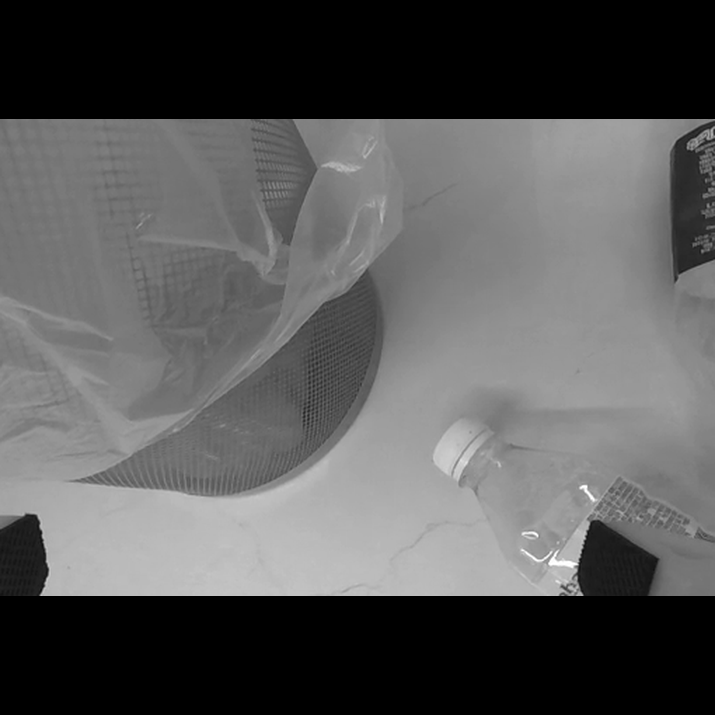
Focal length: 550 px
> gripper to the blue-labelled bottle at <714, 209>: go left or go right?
right
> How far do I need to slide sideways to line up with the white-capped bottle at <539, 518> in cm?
9.7 centimeters to the right
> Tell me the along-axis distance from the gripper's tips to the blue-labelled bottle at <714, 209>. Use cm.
roughly 19.1 centimeters
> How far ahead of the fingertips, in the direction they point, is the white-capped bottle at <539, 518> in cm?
roughly 10.8 centimeters
